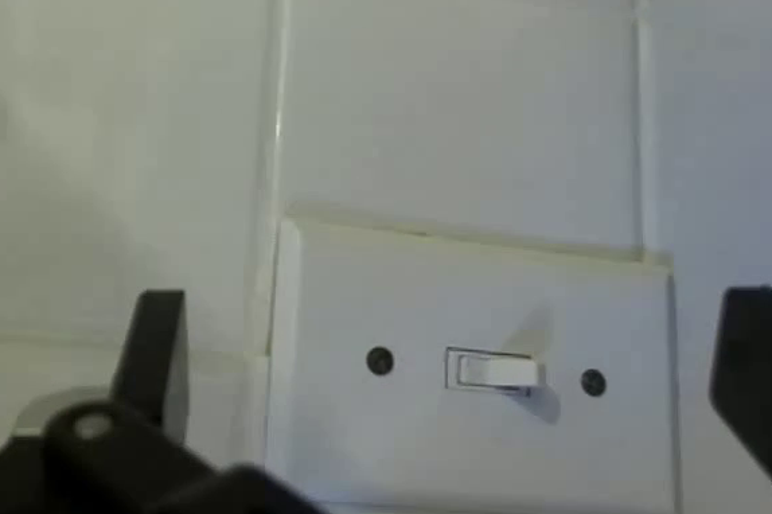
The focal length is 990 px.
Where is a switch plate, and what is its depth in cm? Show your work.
Position in the image: (381, 440)
Endpoints: (466, 513), (488, 245)
Size in pixels = √((488 - 466)² + (513 - 245)²) = 269 px
True size ≈ 6.9 cm
Distance from the camera = focal length · true size / size in pixels = 990 · 6.9 / 269 = 25.4 cm
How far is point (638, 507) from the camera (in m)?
0.259
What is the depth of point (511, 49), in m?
0.286
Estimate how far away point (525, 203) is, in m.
0.275
